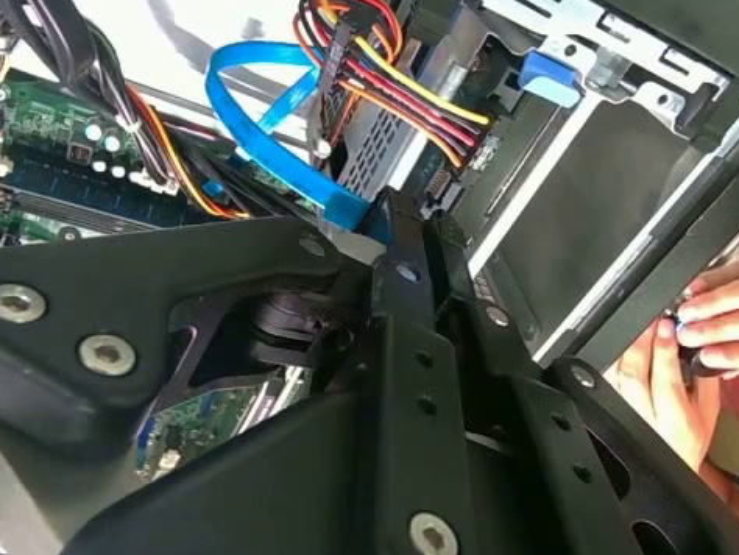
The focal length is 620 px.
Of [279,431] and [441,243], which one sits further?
[441,243]

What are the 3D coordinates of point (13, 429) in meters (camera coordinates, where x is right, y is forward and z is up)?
(-0.039, 0.068, -0.017)

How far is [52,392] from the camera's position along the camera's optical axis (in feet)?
0.216

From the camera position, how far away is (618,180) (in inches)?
9.39

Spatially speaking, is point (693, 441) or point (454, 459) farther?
point (693, 441)

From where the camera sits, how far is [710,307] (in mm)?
436

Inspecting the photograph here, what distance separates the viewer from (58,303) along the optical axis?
75mm

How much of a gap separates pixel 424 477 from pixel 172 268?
4.7 cm

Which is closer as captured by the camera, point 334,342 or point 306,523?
point 306,523

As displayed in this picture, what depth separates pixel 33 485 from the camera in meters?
0.065

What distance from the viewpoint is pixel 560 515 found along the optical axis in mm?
77

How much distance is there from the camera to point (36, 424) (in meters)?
0.068

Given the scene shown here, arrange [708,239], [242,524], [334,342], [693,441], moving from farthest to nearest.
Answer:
[693,441]
[708,239]
[334,342]
[242,524]

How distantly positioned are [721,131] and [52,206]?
0.289m

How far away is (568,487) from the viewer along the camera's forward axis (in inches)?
3.21

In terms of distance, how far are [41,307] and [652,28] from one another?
0.489 feet

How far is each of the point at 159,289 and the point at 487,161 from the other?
0.396 ft

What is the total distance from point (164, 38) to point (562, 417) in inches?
10.95

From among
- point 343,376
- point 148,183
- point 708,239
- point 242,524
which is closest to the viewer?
point 242,524

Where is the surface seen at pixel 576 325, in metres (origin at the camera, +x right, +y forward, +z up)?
(0.075, 0.224, -0.017)

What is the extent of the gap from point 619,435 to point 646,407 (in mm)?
417

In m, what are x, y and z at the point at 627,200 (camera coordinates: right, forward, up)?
(0.094, 0.224, 0.028)

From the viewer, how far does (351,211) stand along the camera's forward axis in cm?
15.9
